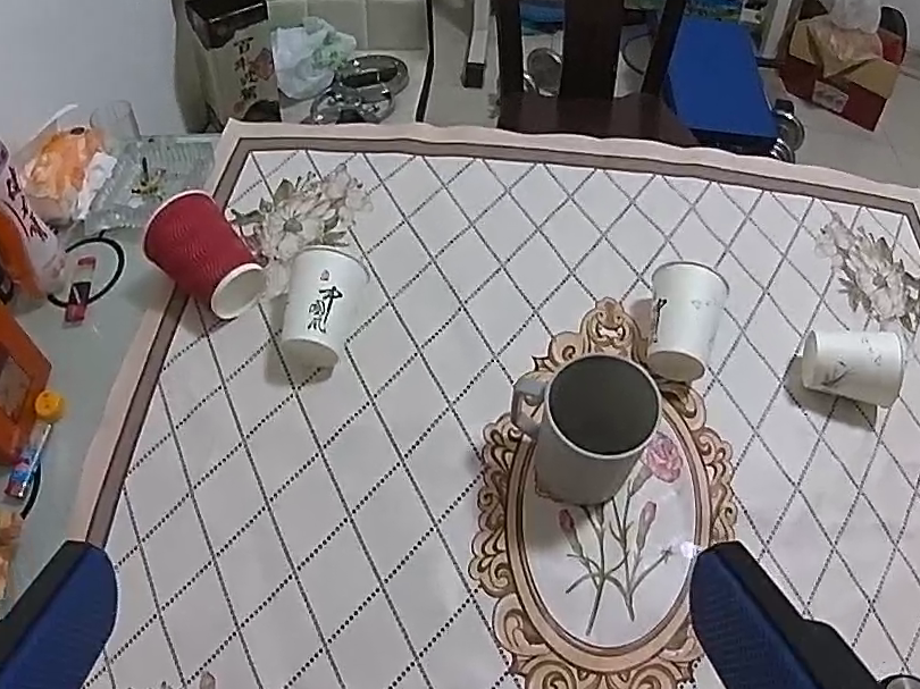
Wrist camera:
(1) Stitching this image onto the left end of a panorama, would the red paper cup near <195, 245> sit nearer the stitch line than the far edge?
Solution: no
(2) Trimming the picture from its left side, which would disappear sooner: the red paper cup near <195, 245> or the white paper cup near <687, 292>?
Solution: the red paper cup
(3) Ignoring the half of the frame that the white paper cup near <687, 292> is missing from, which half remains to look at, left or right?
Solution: right
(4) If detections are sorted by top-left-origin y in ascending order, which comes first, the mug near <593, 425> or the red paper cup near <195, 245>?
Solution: the red paper cup
